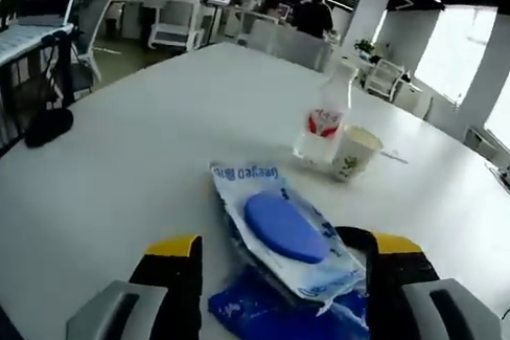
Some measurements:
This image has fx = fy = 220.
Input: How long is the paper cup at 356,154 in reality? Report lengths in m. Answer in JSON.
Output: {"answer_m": 0.097}
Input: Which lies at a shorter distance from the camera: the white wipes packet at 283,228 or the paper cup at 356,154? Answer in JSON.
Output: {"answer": "white wipes packet"}
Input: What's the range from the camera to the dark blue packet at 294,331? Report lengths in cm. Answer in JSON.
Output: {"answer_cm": 13.2}
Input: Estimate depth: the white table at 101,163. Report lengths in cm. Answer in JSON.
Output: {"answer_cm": 21.6}
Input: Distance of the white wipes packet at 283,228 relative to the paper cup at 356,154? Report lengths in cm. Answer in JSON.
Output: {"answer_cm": 17.5}
